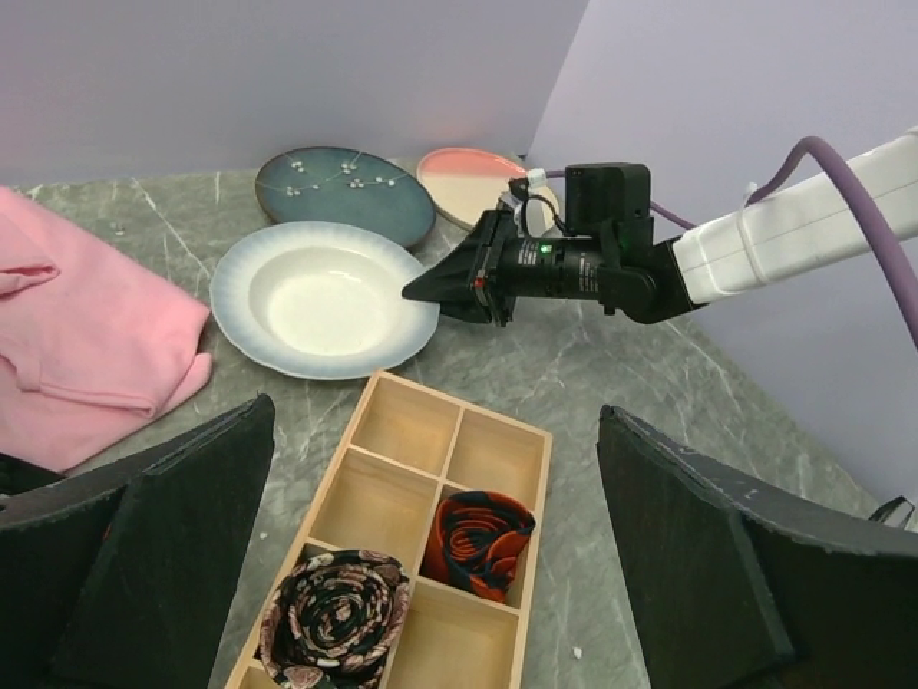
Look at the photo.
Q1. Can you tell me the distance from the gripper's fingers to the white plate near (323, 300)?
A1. 42.7 cm away.

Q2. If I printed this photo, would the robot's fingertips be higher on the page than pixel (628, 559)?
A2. Yes.

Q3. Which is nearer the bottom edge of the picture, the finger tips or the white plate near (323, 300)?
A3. The finger tips are closer to the bottom edge than the white plate near (323, 300).

